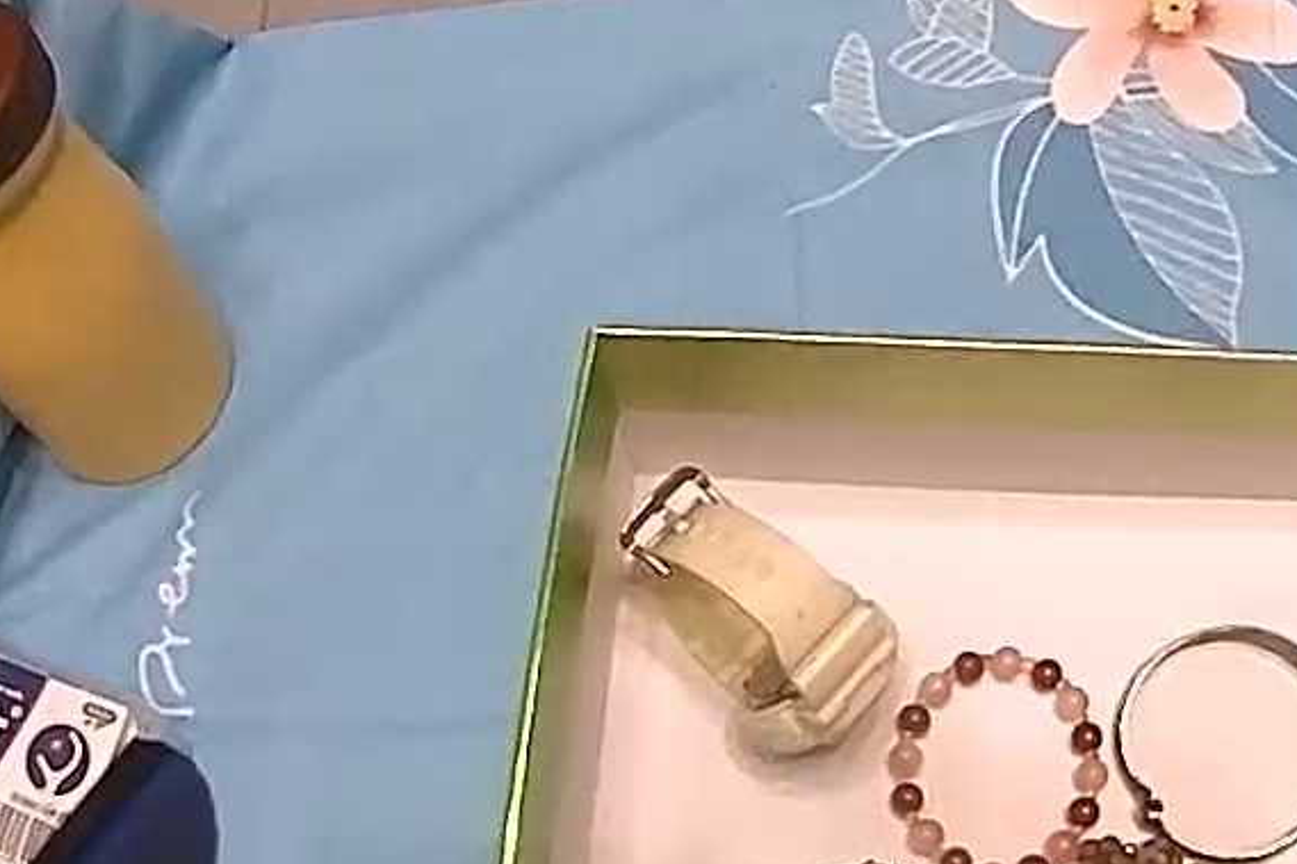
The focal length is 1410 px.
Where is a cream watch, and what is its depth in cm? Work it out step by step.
Location: (785, 637)
Opposite edges: (625, 524), (864, 719)
Span in pixels = √((864 − 625)² + (719 − 524)²) = 308 px
True span ≈ 7.0 cm
Distance from the camera = focal length × true span ÷ span in pixels = 1410 × 7.0 ÷ 308 = 32.0 cm
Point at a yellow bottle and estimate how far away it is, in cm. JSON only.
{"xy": [51, 276], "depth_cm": 32.2}
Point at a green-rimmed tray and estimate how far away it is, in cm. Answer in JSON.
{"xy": [1077, 502], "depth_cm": 36.9}
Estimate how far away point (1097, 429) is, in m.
0.338
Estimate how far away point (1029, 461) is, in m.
0.355
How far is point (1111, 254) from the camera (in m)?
0.419
